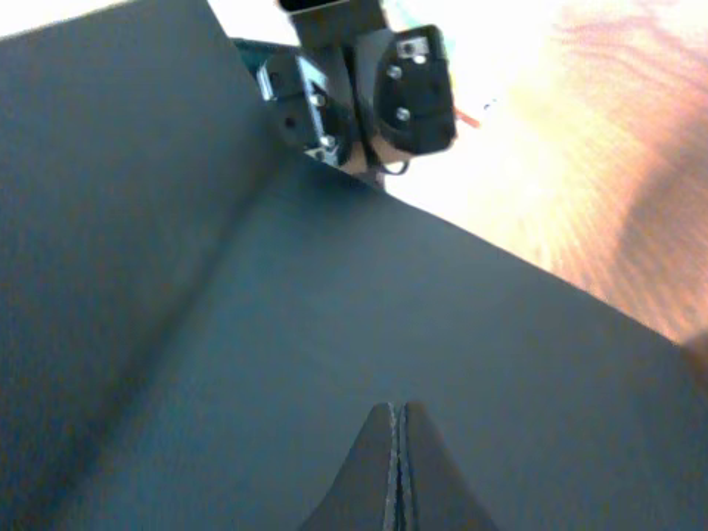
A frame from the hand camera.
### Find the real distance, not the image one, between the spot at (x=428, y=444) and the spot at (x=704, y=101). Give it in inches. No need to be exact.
Roughly 16in.

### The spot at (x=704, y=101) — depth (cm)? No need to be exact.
Roughly 35cm.

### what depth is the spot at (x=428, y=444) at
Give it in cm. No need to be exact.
Roughly 8cm.

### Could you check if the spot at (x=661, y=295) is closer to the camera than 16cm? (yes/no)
No.

